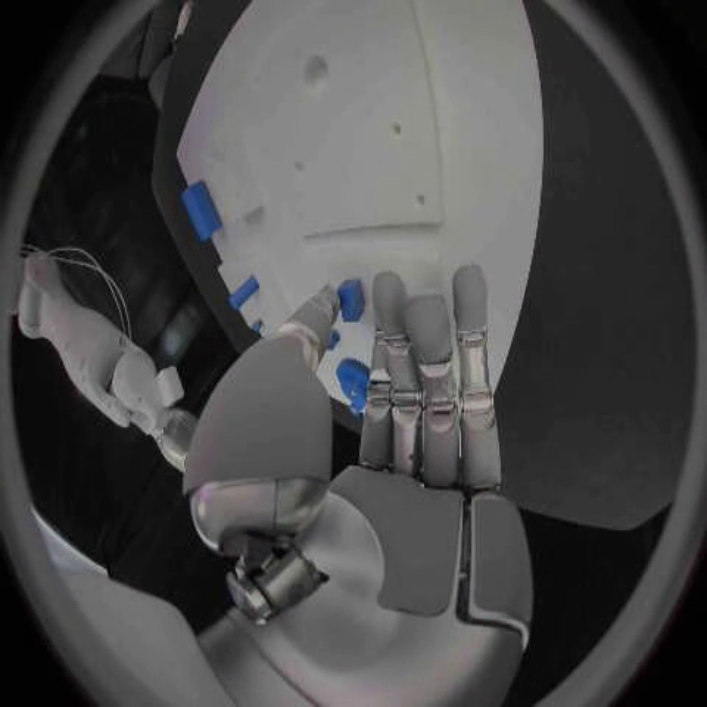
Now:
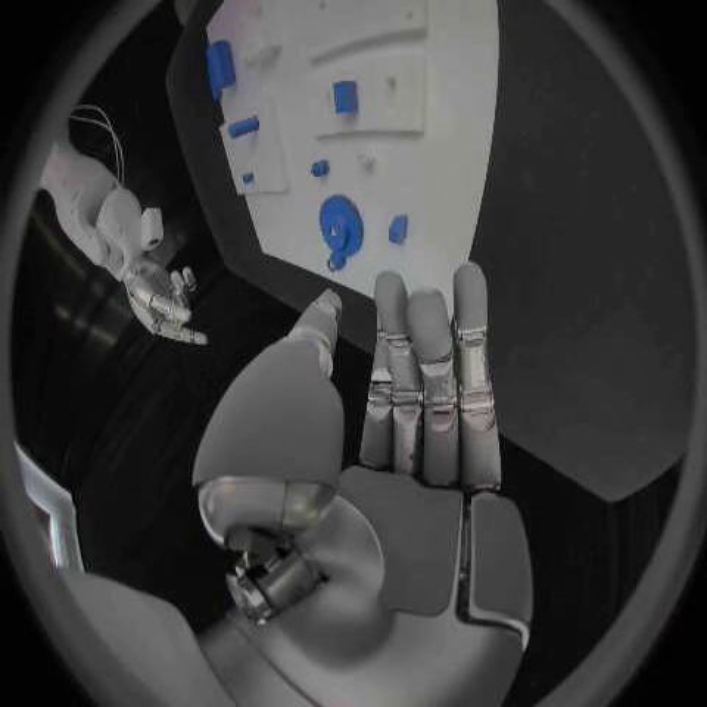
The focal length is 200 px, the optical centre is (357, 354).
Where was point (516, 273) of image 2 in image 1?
[532, 421]
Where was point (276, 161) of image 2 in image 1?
[283, 318]
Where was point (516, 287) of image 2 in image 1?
[532, 430]
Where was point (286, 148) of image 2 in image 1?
[291, 306]
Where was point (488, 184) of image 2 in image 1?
[508, 365]
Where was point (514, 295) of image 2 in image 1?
[530, 434]
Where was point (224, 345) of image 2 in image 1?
hidden
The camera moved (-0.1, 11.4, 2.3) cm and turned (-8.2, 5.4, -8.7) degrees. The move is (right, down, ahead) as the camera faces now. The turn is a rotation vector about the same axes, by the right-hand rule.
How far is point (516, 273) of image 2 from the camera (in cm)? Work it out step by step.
In image 1: (532, 421)
Lens distortion: too large to triangulate
Estimated depth: about 14.5 cm
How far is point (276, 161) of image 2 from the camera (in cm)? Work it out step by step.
In image 1: (283, 318)
Lens distortion: too large to triangulate
Estimated depth: about 19.7 cm
